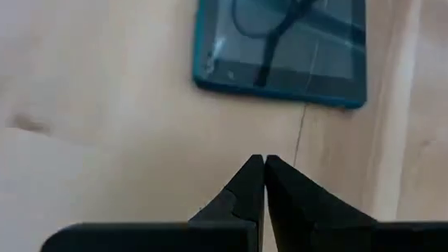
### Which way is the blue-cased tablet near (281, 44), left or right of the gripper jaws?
right

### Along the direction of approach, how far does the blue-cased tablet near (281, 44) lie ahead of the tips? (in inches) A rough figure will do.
3

